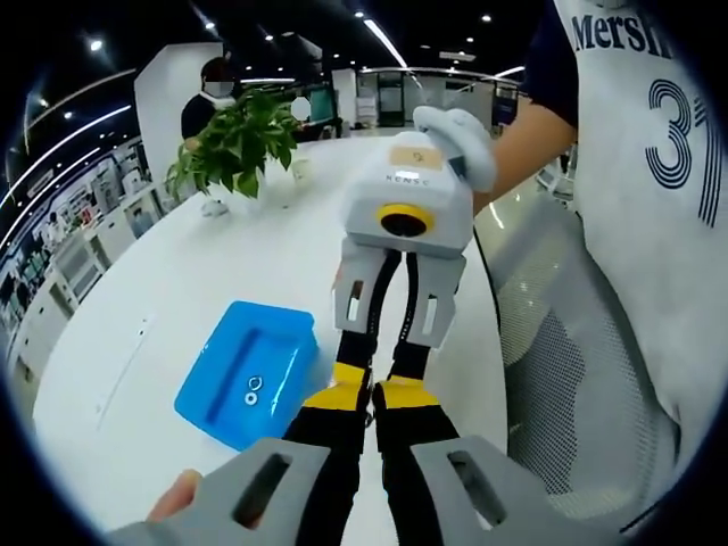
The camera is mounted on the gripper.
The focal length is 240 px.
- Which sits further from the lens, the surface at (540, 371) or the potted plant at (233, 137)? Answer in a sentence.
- Of the potted plant at (233, 137) and the surface at (540, 371), the more distant from the viewpoint is the potted plant at (233, 137).
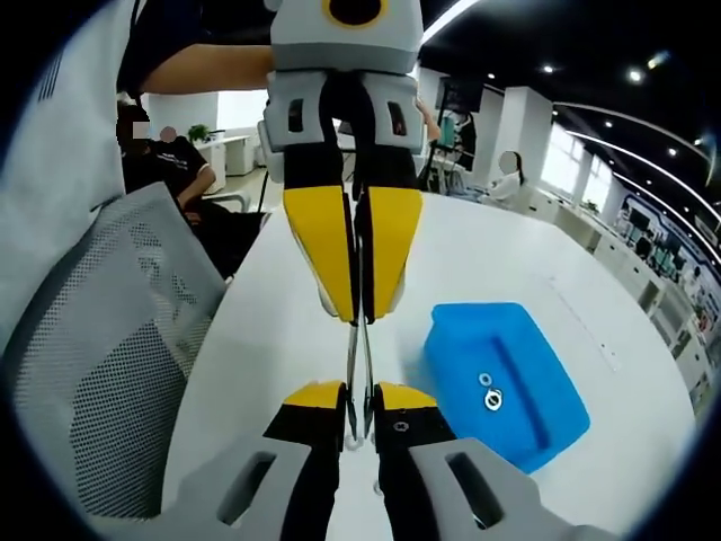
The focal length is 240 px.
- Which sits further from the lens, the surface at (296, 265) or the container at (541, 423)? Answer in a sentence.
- Of the container at (541, 423) and the surface at (296, 265), the more distant from the viewpoint is the surface at (296, 265).
